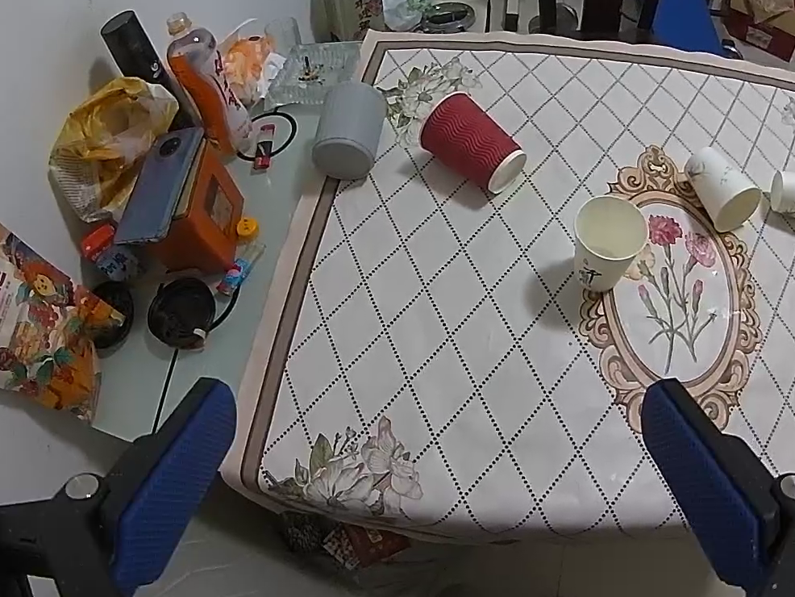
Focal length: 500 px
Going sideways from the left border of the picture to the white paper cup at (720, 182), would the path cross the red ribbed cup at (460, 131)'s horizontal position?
Yes.
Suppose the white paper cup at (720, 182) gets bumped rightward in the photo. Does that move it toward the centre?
No.
